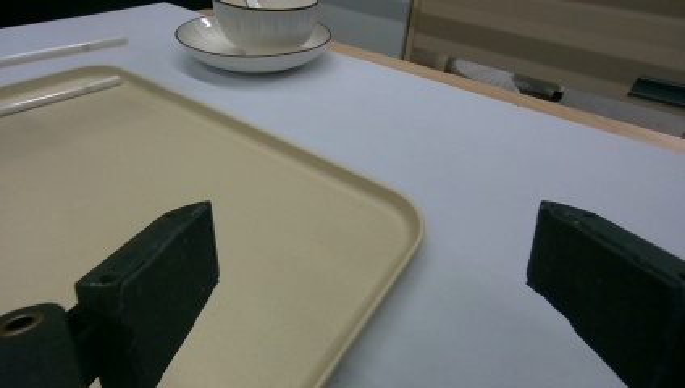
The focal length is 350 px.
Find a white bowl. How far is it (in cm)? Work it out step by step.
Pixel: (270, 28)
Edge pixels: (220, 26), (314, 26)
Span in pixels = 314 - 220 = 94 px
Real span ~ 9.8 cm
Depth = focal length * real span / span in pixels = 350 * 9.8 / 94 = 36.5 cm
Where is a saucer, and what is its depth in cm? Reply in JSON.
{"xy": [201, 36], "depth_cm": 42.7}
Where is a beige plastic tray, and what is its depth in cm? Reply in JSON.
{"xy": [125, 152], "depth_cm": 26.1}
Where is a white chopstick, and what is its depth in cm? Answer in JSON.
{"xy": [110, 81], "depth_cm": 33.7}
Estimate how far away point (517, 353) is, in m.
0.165
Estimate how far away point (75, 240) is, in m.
0.197
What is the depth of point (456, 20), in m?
1.284
